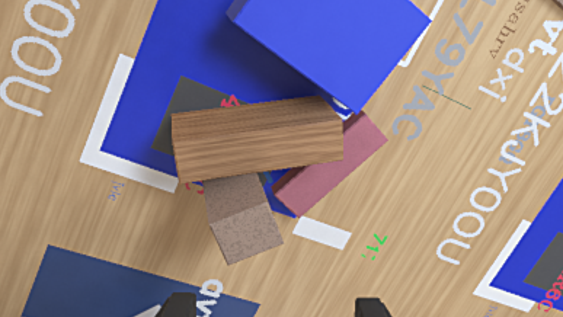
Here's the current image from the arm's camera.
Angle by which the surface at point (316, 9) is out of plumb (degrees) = 90
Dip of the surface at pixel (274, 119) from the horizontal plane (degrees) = 90
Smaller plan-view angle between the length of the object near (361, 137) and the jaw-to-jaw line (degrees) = 43
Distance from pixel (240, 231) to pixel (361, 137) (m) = 0.092
